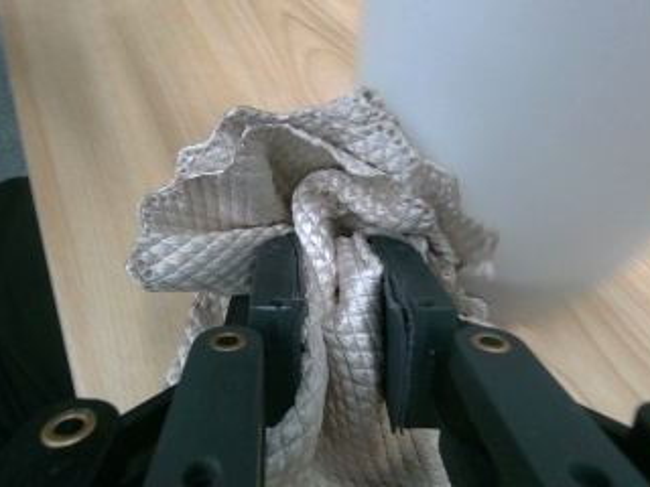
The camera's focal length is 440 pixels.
**I'm wondering how far the bunched beige waffle-weave cloth seen at <271, 193> is from the spot at pixel <553, 427>. Answer in meters. Round it.**
0.07 meters

**distance camera the bunched beige waffle-weave cloth seen at <271, 193>
Answer in meters. Round it.**
That's 0.10 meters.

**What distance separates the spot at pixel <419, 392> from the camera? Answer in meters. Round it.**
The camera is 0.08 meters from the spot at pixel <419, 392>.

**From the viewpoint of this shot, is the spot at pixel <553, 427> under 0.039 meters away? (yes/no)**
no

**Determine whether the spot at pixel <23, 207> is positioned farther from the camera than the spot at pixel <59, 108>. (yes/no)**
yes

**Now find how far the spot at pixel <273, 250> is from the spot at pixel <419, 392>. Answer in meters. Round it.**
Approximately 0.04 meters.

**Give the depth of the spot at pixel <135, 400> relative to the camera. Answer in meters. Round it.**
Close to 0.13 meters.

**distance the spot at pixel <135, 400> and the spot at pixel <59, 108>
Answer in meters. Round it.**
They're about 0.13 meters apart.

